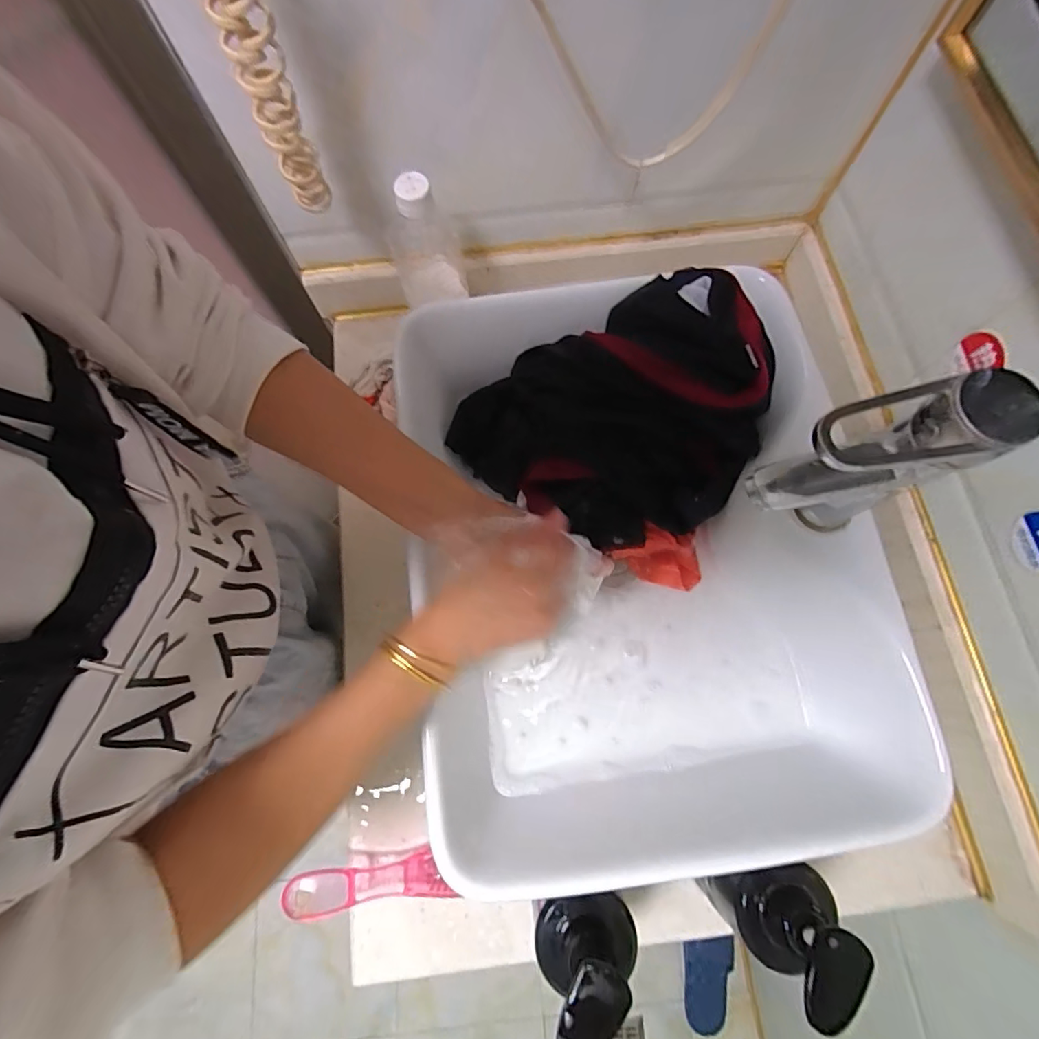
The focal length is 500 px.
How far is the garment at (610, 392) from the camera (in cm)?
46.9
